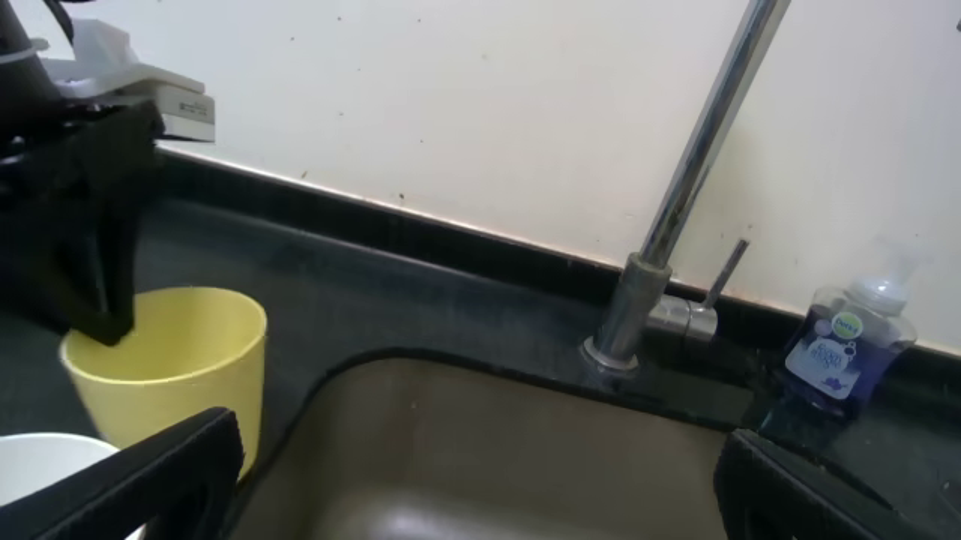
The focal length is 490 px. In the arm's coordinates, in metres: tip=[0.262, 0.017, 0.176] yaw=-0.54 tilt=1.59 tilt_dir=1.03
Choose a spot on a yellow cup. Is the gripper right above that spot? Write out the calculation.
Yellow cup: pixel (147, 392)
Going straight down, the gripper lands: below the image
Offset right in the image ≈ -0.120 m
Offset up in the image ≈ 0.078 m
Image right, in the arm's axes = (cos(yaw), sin(yaw)) = (cos(-0.54), sin(-0.54)) = (0.858, -0.514)
Image up, in the arm's axes = (-sin(yaw), cos(yaw)) = (0.514, 0.858)
Move = offset right * image right + offset up * image up = -0.120 * (0.858, -0.514) + 0.078 * (0.514, 0.858) = (-0.063, 0.129) m
New position = tip + move = (0.262, 0.017) + (-0.063, 0.129) = (0.199, 0.146) m
Distance to move = sqrt((-0.063)^2 + 0.129^2) = 0.144 m
Lined up (within 0.02 m)? 0.144 >= 0.02, so no
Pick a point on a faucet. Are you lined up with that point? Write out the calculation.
Faucet: pixel (641, 308)
Going straight down, the gripper lands: below the image
Offset right in the image ≈ 0.146 m
Offset up in the image ≈ 0.258 m
Image right, in the arm's axes = (cos(yaw), sin(yaw)) = (cos(-0.54), sin(-0.54)) = (0.858, -0.514)
Image up, in the arm's axes = (-sin(yaw), cos(yaw)) = (0.514, 0.858)
Move = offset right * image right + offset up * image up = 0.146 * (0.858, -0.514) + 0.258 * (0.514, 0.858) = (0.258, 0.146) m
New position = tip + move = (0.262, 0.017) + (0.258, 0.146) = (0.520, 0.163) m
Distance to move = sqrt(0.258^2 + 0.146^2) = 0.296 m
Lined up (within 0.02 m)? 0.296 >= 0.02, so no
